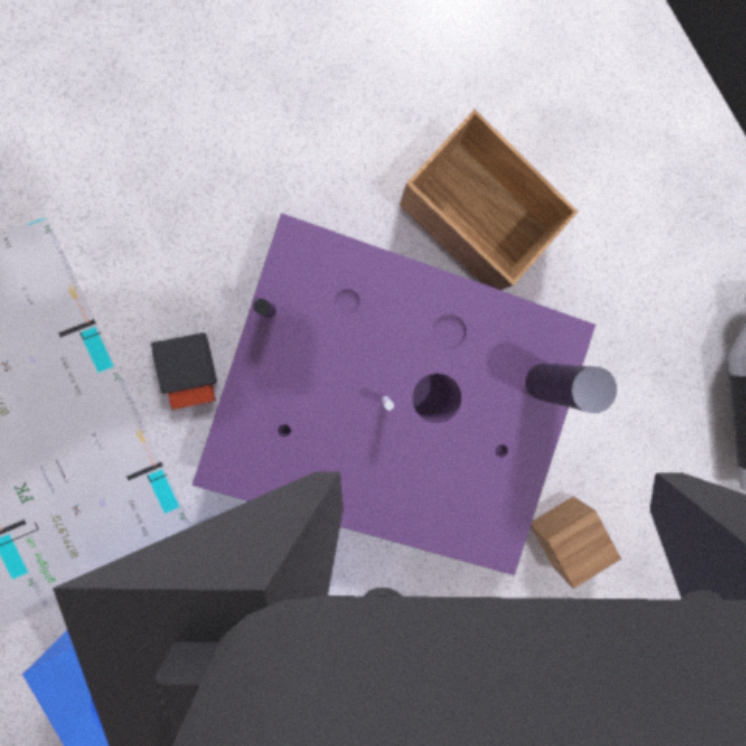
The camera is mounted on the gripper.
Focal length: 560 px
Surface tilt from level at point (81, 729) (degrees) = 0
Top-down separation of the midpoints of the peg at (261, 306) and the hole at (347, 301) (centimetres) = 4.2
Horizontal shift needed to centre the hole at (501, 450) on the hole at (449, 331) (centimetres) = 7.5
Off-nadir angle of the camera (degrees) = 3
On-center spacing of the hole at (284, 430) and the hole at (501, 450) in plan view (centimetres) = 12.3
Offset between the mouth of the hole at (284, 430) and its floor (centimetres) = 1.2
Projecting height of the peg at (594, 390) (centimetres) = 6.8
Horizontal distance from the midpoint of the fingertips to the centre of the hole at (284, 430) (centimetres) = 6.7
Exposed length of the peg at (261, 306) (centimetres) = 2.5
